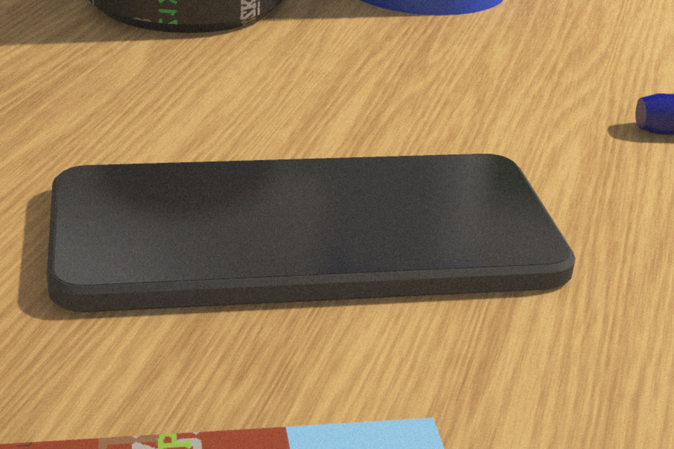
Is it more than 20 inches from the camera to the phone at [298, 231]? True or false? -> false
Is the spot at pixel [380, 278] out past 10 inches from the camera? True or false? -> true
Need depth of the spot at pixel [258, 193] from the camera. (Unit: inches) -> approx. 14.2 inches
